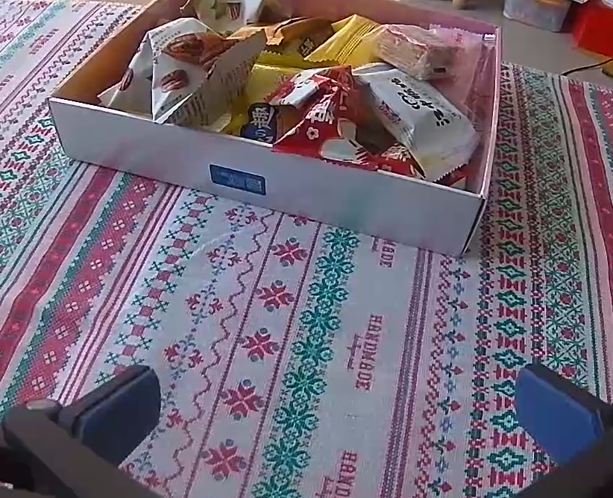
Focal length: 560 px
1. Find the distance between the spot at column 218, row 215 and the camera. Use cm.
It's 29.9 cm away.
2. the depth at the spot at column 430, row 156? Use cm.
27.8 cm from the camera.
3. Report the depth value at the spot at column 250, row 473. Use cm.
It's roughly 21.1 cm from the lens.
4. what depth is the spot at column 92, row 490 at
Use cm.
Somewhere near 6.3 cm.
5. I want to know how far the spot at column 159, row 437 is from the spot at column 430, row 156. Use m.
Straight line: 0.188 m.
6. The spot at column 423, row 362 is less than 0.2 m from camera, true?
no
